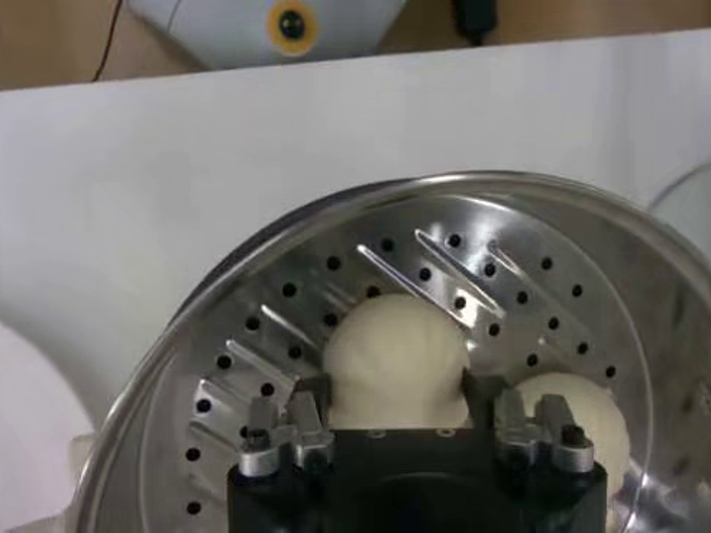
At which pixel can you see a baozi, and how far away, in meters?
[396,355], 0.228 meters

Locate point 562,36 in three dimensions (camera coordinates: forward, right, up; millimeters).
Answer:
(1229, 544, 601)

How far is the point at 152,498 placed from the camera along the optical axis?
229 mm

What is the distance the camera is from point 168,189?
1.169 ft

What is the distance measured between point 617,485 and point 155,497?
0.786 feet

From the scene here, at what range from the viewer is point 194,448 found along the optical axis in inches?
9.23

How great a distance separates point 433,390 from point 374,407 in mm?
30

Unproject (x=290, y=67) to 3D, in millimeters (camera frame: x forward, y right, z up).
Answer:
(363, -49, 150)

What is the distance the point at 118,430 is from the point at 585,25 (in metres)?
1.450

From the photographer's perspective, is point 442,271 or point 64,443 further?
point 64,443

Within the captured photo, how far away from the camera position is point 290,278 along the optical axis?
228mm

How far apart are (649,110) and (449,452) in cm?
41.9

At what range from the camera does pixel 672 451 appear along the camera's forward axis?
0.853 feet

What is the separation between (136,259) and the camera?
0.358 metres

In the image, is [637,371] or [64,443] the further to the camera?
[64,443]

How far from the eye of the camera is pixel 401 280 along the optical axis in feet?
0.785

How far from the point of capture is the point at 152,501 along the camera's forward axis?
22.9cm

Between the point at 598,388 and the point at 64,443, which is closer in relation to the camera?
the point at 598,388
